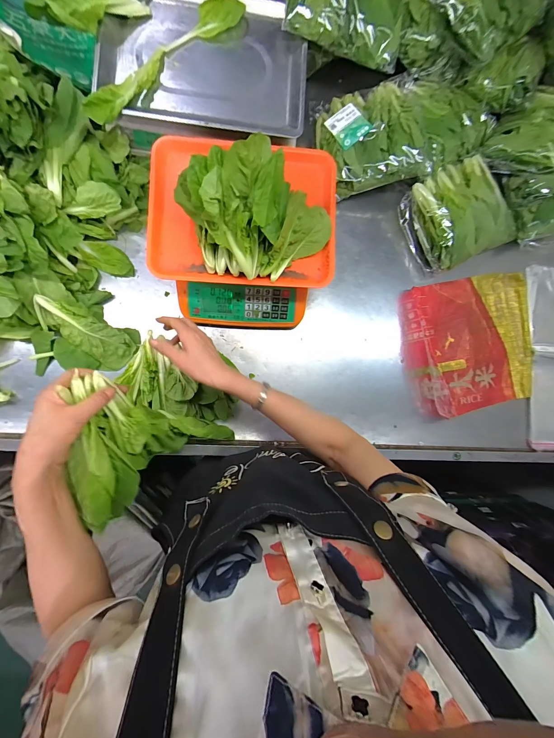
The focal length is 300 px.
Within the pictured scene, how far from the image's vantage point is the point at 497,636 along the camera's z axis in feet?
0.620

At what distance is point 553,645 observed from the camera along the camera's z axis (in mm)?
182

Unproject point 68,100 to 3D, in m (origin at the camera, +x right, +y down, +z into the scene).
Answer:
(-0.321, -0.414, 0.460)

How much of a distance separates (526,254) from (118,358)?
0.826m

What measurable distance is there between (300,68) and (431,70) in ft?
0.919

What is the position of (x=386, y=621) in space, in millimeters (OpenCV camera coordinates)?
(73, 169, 200)

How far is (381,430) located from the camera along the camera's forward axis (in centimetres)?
57.0

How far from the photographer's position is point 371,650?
186mm

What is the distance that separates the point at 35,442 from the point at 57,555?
0.129m

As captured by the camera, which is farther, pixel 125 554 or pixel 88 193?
pixel 125 554

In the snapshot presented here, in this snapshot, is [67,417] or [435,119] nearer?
[67,417]

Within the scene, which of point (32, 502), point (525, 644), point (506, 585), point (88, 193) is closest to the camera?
point (525, 644)

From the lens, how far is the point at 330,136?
552 millimetres

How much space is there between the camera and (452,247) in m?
0.547

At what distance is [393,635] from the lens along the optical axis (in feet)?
0.633

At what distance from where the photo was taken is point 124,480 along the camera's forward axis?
1.197 ft

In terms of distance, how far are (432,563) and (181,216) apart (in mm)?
533

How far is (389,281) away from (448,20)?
441mm

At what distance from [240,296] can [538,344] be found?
60.9cm

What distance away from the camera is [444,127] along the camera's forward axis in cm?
54.3

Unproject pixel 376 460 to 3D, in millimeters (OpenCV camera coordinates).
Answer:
(130, 120, 388)

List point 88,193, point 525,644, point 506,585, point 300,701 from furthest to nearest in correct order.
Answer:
point 88,193 → point 506,585 → point 525,644 → point 300,701

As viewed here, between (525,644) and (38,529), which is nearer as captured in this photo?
(525,644)
